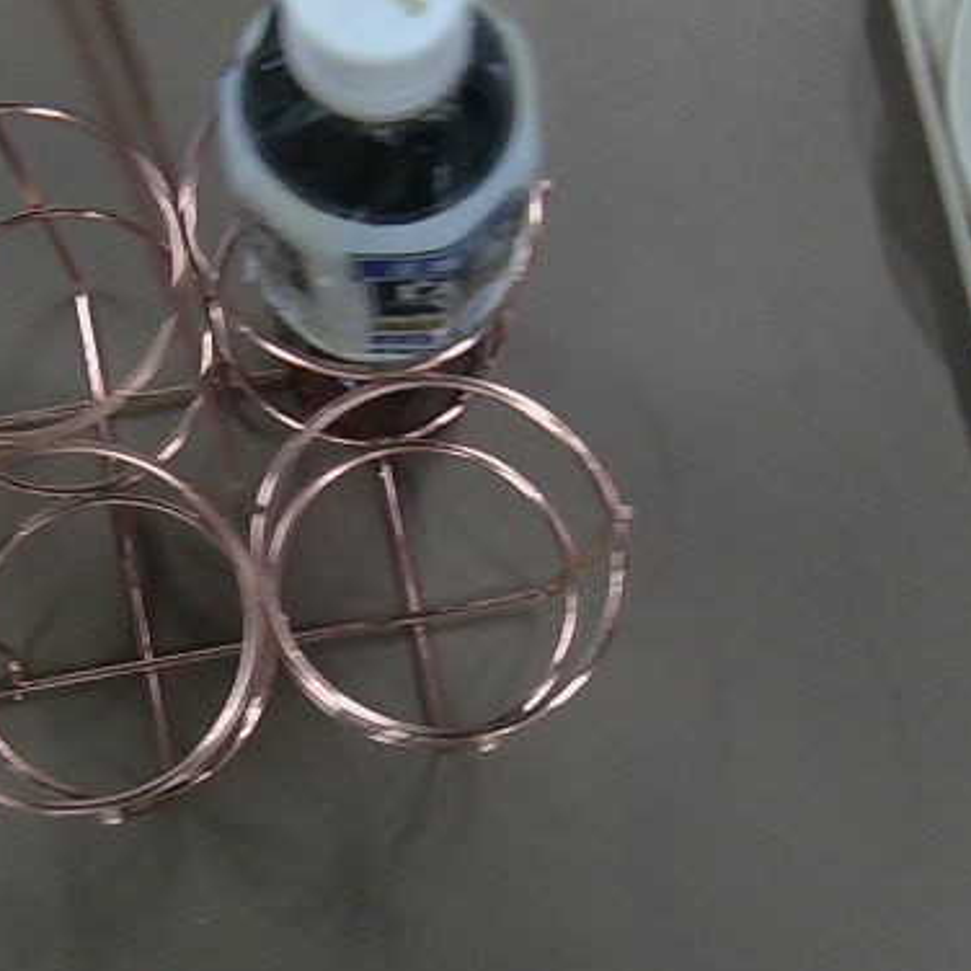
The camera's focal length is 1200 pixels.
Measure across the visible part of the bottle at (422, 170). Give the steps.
Actual size: about 6.7 cm
Edges: (225, 170), (538, 170)
Size in pixels = 538 - 225 = 313 px
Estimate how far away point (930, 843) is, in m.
0.374
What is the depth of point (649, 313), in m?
0.390
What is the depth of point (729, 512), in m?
0.384
